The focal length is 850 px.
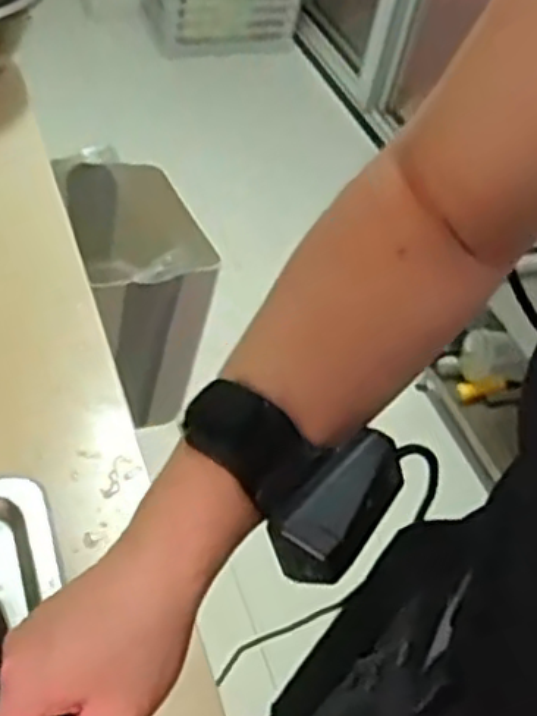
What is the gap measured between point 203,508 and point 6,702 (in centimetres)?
11.9

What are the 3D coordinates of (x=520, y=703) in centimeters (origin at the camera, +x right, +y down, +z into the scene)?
(10.4, 14.5, 35.7)

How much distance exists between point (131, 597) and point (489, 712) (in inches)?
6.23

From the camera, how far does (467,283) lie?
40.7 centimetres

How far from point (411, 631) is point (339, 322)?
0.519 feet

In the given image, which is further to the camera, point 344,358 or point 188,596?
point 344,358

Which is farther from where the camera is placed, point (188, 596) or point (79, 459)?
point (79, 459)

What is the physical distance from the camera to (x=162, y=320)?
0.889m

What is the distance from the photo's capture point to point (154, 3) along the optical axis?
107.62 inches

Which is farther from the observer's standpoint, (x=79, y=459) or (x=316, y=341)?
(x=79, y=459)

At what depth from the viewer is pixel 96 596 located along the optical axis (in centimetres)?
35.6

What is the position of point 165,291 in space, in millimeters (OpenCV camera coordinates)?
(-105, -64, 861)

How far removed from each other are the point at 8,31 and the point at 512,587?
780mm

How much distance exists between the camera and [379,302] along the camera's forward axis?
1.296 feet

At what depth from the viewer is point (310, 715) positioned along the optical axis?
20.87 inches

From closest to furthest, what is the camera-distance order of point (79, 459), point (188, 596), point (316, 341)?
point (188, 596) < point (316, 341) < point (79, 459)

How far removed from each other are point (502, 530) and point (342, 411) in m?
0.086

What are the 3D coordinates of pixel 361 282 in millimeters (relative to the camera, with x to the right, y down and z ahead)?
(39, -31, 393)

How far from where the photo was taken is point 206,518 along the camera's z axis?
1.170 ft

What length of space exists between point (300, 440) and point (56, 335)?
50.7cm

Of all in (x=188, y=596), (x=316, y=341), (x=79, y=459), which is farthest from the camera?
(x=79, y=459)

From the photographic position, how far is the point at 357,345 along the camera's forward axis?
1.291 ft

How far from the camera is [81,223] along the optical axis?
3.154 feet
